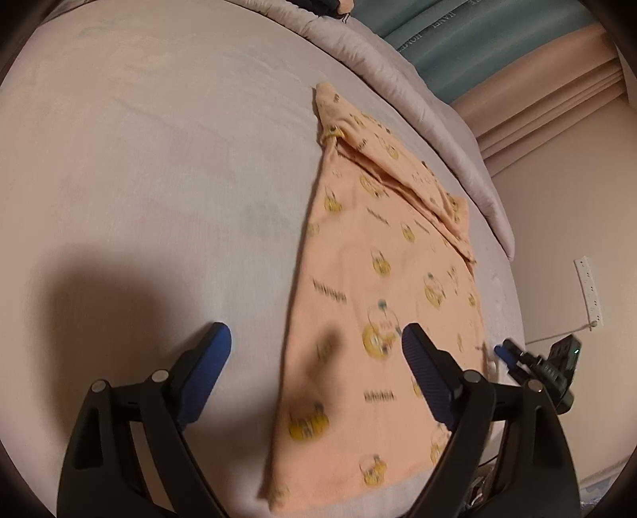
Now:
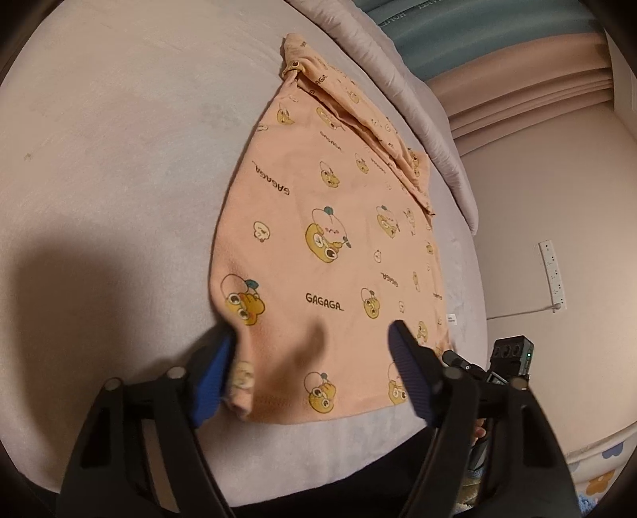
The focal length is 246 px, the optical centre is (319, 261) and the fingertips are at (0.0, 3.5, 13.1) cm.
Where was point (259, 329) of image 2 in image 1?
[324, 440]
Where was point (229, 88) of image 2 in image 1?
[270, 176]
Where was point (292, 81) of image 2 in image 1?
[332, 151]
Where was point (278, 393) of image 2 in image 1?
[339, 480]
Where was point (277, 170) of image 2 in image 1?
[332, 275]
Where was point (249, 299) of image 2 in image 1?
[317, 419]
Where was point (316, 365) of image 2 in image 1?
[371, 451]
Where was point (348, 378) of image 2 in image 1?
[397, 454]
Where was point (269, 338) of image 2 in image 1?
[332, 443]
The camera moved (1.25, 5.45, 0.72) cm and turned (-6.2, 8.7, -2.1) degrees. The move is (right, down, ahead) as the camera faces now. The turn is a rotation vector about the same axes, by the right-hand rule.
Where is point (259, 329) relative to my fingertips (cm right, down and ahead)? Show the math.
In image 1: (324, 440)
Lens distortion: too large to triangulate
Depth ≈ 11.7 cm
Right of the camera ≈ -3.0 cm
Down from the camera ≈ 3.4 cm
Offset = (right, down, depth) - fingertips = (-3.0, 3.4, 11.7) - (0.0, 3.5, 13.1) = (-3.0, -0.1, -1.4) cm
Is that point where the fingertips would close? maybe
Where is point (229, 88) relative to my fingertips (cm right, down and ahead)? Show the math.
In image 1: (270, 176)
Lens distortion: too large to triangulate
Depth ≈ 15.0 cm
Right of the camera ≈ -7.1 cm
Down from the camera ≈ -13.7 cm
Offset = (right, down, depth) - fingertips = (-7.1, -13.7, 15.0) - (0.0, 3.5, 13.1) = (-7.1, -17.2, 1.9) cm
Is that point where the fingertips would close? no
